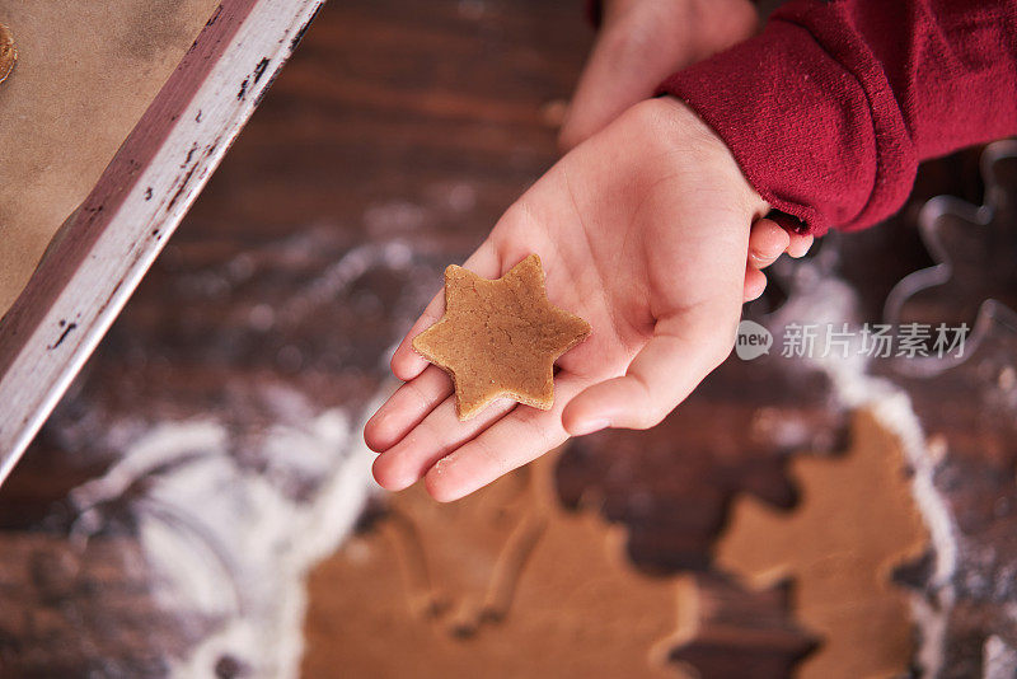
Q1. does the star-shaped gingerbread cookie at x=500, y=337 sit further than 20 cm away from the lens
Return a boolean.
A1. true

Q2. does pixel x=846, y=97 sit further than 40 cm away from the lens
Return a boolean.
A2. false

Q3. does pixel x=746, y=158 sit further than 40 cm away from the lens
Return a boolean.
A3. false

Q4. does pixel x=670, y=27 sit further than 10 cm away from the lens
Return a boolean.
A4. true

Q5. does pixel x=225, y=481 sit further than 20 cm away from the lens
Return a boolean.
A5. true

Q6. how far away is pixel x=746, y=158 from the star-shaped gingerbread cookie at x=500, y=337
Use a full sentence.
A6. The vector from the star-shaped gingerbread cookie at x=500, y=337 to pixel x=746, y=158 has a length of 0.096 m.

